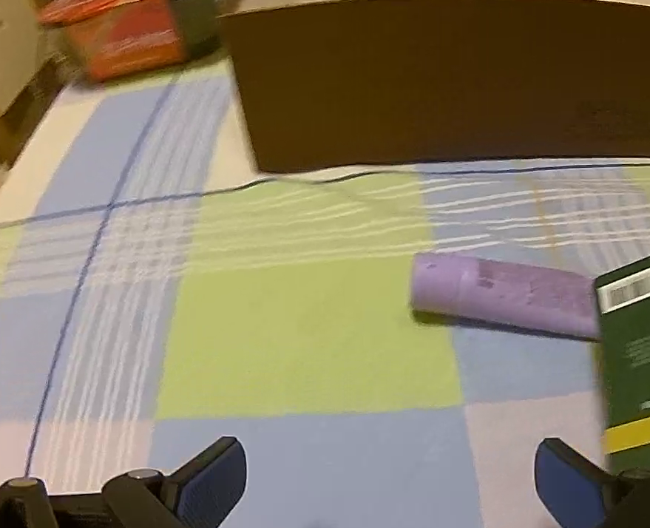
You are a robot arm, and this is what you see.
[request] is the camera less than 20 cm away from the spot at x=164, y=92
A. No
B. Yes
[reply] A. No
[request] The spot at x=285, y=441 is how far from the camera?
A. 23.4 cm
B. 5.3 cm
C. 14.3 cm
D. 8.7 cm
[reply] A. 23.4 cm
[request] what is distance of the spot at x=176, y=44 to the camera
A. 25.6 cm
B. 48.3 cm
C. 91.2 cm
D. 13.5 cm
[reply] B. 48.3 cm
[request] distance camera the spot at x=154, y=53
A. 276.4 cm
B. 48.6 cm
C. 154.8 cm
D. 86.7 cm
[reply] B. 48.6 cm
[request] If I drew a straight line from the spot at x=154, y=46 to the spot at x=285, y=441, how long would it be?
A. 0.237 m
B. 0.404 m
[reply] B. 0.404 m
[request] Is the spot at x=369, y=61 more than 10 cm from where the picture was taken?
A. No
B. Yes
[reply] B. Yes
